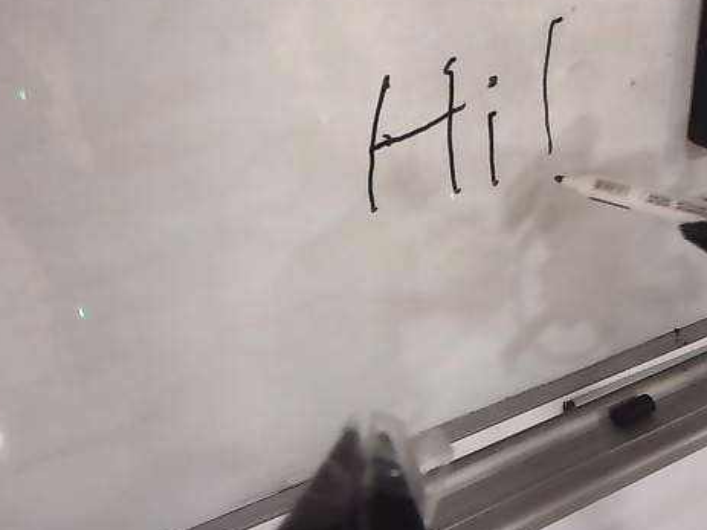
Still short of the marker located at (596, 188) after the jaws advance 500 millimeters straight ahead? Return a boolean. false
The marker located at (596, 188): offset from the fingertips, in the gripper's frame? right 0.105 meters / down 0.126 meters / forward 0.289 meters
